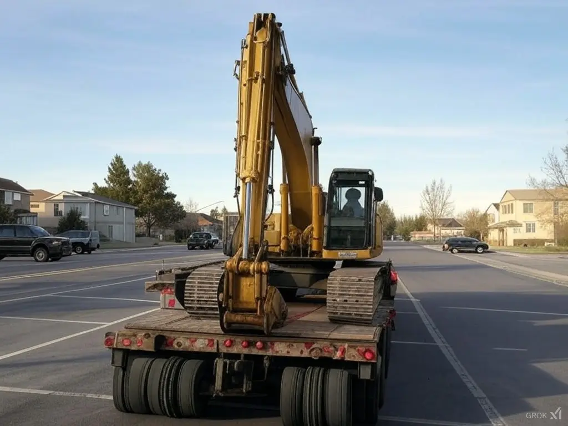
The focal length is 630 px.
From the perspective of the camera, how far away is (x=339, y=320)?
22.1 feet

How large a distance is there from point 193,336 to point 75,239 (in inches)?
1688

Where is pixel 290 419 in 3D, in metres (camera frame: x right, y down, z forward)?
(0.06, 1.91, 5.80)

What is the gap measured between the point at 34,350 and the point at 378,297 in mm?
5395

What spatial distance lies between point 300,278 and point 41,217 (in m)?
75.9

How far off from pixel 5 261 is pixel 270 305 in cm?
3238

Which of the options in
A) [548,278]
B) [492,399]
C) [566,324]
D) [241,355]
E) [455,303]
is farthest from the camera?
[548,278]

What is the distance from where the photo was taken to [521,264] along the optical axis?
118 feet

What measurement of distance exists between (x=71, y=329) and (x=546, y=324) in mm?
9680

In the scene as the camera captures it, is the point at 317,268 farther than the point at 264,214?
Yes

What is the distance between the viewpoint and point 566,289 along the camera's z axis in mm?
21312

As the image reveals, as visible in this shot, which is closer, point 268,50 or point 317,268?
point 268,50

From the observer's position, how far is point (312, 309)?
911 cm

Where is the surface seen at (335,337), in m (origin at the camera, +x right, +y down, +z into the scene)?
(0.48, 1.16, 5.84)

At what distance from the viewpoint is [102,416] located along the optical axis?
636cm

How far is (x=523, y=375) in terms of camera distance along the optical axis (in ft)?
28.2

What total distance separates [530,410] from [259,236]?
3561 mm

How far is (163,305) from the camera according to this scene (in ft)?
30.0

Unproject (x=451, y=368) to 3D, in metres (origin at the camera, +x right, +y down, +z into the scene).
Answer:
(2.39, 2.21, 8.94)

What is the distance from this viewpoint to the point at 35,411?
650cm

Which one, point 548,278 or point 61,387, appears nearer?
point 61,387

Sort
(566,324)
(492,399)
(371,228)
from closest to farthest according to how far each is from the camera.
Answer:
(492,399) < (371,228) < (566,324)

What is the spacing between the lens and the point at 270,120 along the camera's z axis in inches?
276
